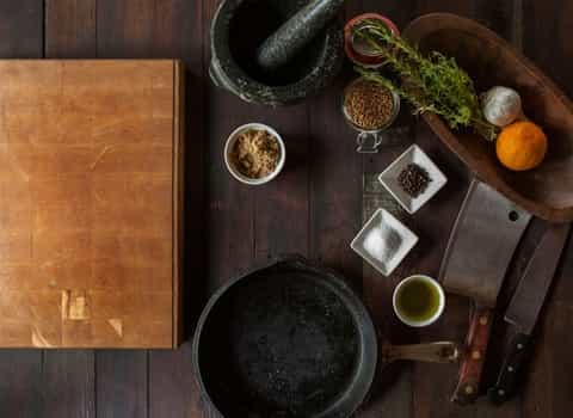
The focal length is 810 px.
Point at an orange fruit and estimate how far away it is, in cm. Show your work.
Location: (521, 146)
Edge pixels: (498, 158), (544, 134)
Span in the image = √((544 − 498)² + (158 − 134)²) = 52 px
Physical span ≈ 7.1 cm
Distance = focal length × physical span ÷ span in the image = 810 × 7.1 ÷ 52 = 110.6 cm
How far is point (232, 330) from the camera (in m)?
1.159
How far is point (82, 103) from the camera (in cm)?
113.9
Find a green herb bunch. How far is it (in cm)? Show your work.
Location: (425, 79)
Edge pixels: (356, 28), (496, 133)
Span in the image = √((496 − 356)² + (133 − 28)²) = 175 px
Physical span ≈ 23.4 cm
Distance = focal length × physical span ÷ span in the image = 810 × 23.4 ÷ 175 = 108.3 cm
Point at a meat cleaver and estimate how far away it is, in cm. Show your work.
Location: (480, 270)
Edge pixels: (463, 404), (490, 186)
Span in the image = √((490 − 463)² + (404 − 186)²) = 220 px
Physical span ≈ 31.6 cm
Distance = focal length × physical span ÷ span in the image = 810 × 31.6 ÷ 220 = 116.3 cm
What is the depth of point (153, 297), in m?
1.141
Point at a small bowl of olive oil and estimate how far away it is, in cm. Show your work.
Location: (418, 300)
Edge pixels: (393, 302), (444, 299)
Span in the image = √((444 − 393)² + (302 − 299)²) = 51 px
Physical span ≈ 7.4 cm
Distance = focal length × physical span ÷ span in the image = 810 × 7.4 ÷ 51 = 117.5 cm
